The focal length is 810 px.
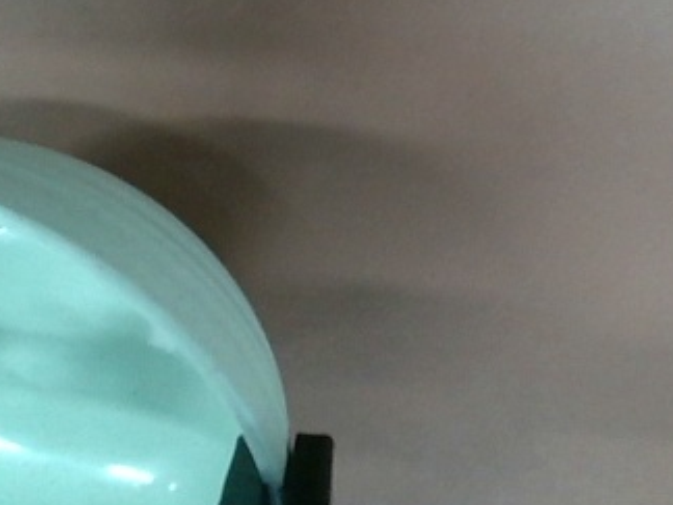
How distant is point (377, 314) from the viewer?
0.666 feet

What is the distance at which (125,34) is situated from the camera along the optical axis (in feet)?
0.578

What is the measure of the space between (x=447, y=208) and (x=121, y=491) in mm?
104

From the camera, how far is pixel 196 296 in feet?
0.458

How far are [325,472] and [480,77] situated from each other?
0.087 meters

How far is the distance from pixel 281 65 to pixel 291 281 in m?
0.055

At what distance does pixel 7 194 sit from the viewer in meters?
0.126

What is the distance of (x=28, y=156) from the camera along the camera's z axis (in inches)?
5.56

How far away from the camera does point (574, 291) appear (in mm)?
193

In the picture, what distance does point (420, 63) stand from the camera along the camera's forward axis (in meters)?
0.171

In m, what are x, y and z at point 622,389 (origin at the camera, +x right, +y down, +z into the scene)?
(0.072, 0.034, 0.204)

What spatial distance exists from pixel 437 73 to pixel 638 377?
0.304ft

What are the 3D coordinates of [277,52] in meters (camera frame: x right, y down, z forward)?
(-0.013, -0.044, 0.174)

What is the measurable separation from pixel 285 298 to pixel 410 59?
2.71 inches

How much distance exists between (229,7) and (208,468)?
0.108m

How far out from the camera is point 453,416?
21.5cm

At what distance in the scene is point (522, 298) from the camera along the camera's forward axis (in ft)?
0.641

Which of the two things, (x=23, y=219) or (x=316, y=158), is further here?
(x=316, y=158)

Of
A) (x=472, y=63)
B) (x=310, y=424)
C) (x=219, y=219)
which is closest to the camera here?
(x=472, y=63)

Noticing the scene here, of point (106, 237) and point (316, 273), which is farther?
point (316, 273)

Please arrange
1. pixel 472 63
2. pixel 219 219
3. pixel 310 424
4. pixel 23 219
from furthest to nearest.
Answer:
pixel 310 424, pixel 219 219, pixel 472 63, pixel 23 219

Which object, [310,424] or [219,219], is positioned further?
[310,424]

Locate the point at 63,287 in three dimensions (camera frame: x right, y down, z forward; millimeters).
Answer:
(-64, 8, 189)
